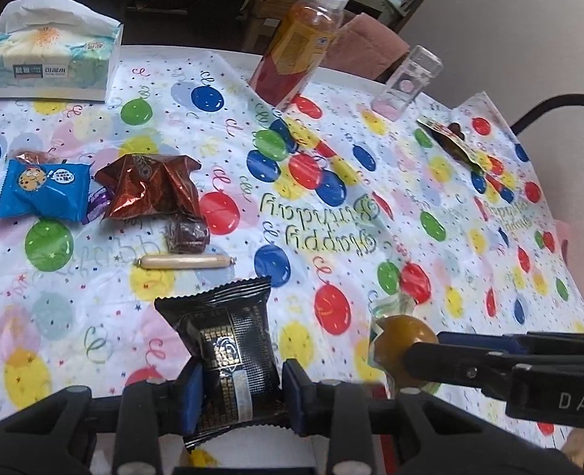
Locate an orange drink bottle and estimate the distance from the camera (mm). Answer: (x=300, y=52), 402 millimetres
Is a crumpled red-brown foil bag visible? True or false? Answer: True.
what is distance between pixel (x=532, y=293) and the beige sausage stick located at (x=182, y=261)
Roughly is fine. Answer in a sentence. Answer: Pixel (x=532, y=293) and the beige sausage stick located at (x=182, y=261) are 619 millimetres apart.
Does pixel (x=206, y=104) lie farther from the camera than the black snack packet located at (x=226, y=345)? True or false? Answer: True.
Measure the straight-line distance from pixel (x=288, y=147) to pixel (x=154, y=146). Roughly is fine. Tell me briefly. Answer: Straight-line distance, pixel (x=288, y=147) to pixel (x=154, y=146): 166 millimetres.
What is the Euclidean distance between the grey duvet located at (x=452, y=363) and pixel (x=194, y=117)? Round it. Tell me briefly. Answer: I don't see a grey duvet.
